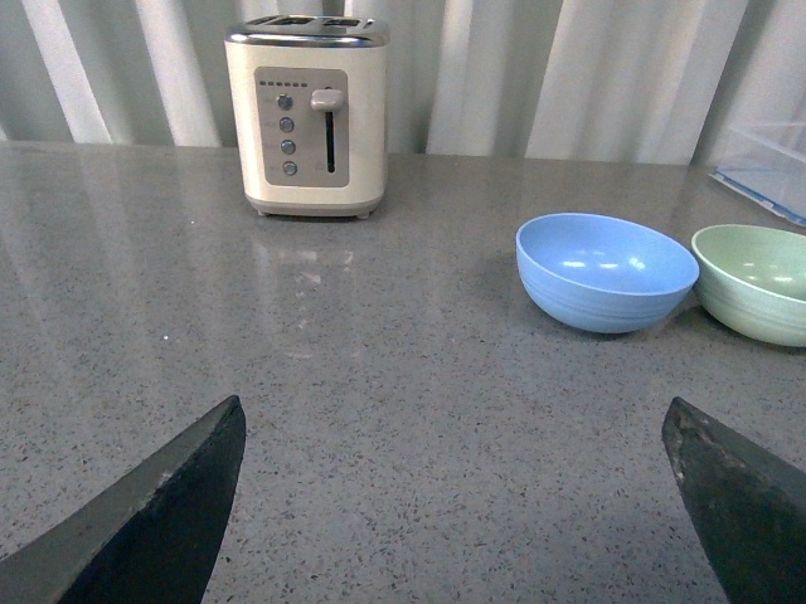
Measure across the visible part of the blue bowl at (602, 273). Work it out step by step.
Real size ≈ 12.6 cm
Edges: (519, 273), (698, 273)
Size in pixels = 698 - 519 = 179 px
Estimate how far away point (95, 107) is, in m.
0.731
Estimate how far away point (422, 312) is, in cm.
40.0
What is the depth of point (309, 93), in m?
0.457
